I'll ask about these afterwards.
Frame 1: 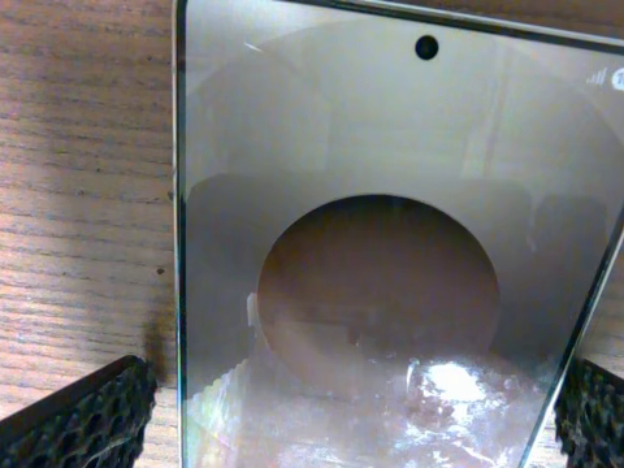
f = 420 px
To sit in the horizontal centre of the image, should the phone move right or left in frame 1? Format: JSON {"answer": "left"}
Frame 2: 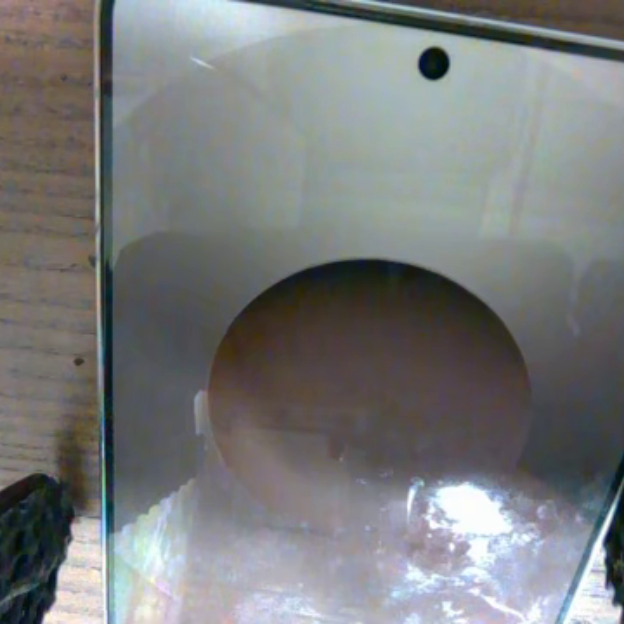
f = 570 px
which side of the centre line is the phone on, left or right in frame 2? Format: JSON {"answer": "right"}
